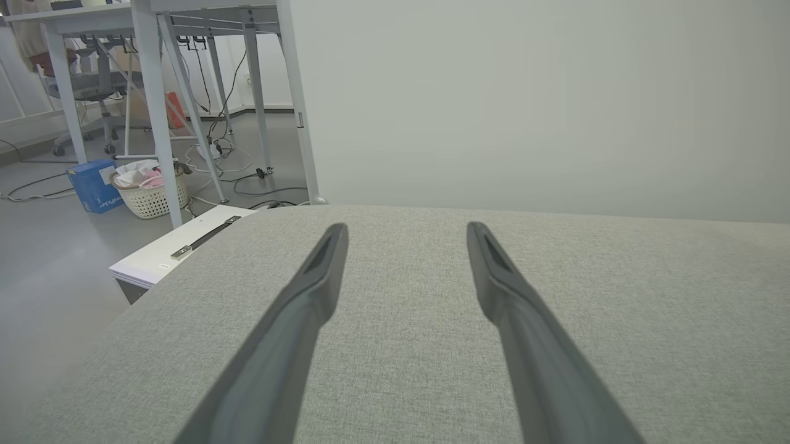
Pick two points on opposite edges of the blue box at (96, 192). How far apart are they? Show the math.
Actual span ≈ 23.1 cm
Endpoints: (89, 161), (101, 212)
Apparent span = sqrt((101 - 89)^2 + (212 - 161)^2) = 52 px
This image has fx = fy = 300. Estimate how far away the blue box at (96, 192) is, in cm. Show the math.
Distance = focal length * actual span / apparent span = 300 * 23.1 / 52 = 133.3 cm
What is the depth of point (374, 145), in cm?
67.9
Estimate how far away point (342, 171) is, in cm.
73.1
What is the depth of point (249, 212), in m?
0.90
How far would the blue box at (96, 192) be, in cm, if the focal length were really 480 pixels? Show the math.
Distance = focal length * actual span / apparent span = 480 * 23.1 / 52 = 213.2 cm
